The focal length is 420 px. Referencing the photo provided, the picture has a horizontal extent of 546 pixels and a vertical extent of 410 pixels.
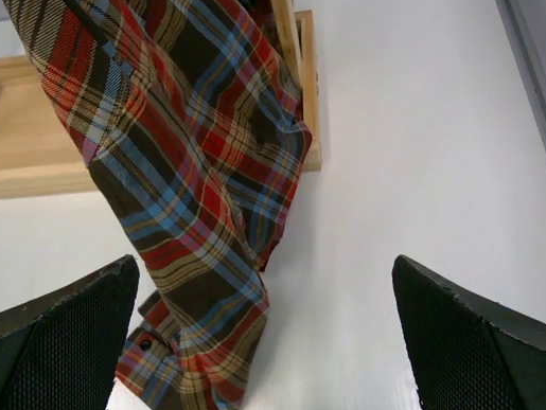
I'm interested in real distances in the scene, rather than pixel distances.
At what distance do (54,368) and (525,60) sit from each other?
636mm

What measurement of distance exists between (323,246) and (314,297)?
6.0cm

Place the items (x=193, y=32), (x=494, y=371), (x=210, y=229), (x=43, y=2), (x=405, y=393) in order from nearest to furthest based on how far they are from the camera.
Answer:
1. (x=494, y=371)
2. (x=43, y=2)
3. (x=210, y=229)
4. (x=193, y=32)
5. (x=405, y=393)

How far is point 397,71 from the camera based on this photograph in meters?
0.57

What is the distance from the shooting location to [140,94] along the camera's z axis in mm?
224

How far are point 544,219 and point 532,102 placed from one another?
162 mm

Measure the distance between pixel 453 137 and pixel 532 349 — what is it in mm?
487

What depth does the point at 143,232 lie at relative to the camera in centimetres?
26.3

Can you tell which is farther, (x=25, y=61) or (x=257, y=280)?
(x=25, y=61)

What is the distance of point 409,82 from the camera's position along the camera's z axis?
1.838 ft

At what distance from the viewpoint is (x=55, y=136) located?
63.2 cm

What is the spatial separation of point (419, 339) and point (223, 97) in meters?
0.31

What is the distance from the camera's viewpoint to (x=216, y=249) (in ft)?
0.96

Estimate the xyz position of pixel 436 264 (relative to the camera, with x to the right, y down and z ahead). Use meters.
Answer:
(0.176, 0.064, 0.446)

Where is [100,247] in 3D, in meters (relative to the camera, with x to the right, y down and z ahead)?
(-0.222, 0.054, 0.532)

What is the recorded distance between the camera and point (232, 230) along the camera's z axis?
0.995 feet

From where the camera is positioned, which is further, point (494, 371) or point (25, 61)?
point (25, 61)

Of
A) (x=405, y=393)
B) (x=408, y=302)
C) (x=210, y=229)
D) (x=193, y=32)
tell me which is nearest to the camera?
(x=408, y=302)

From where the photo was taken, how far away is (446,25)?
59.3cm

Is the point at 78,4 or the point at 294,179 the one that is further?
the point at 294,179

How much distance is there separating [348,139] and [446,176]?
129 millimetres

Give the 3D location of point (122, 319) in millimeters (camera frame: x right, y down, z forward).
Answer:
(-48, 36, 132)

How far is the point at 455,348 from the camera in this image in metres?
0.10
